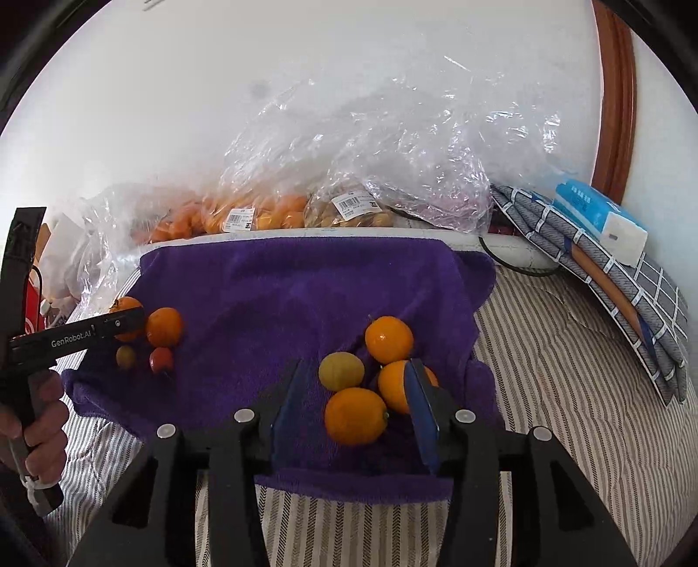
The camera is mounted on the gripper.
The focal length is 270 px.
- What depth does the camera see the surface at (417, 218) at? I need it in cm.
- About 30.0 centimeters.
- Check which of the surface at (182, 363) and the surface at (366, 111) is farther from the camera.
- The surface at (366, 111).
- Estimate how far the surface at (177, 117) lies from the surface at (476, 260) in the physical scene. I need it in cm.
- About 50.4 centimeters.
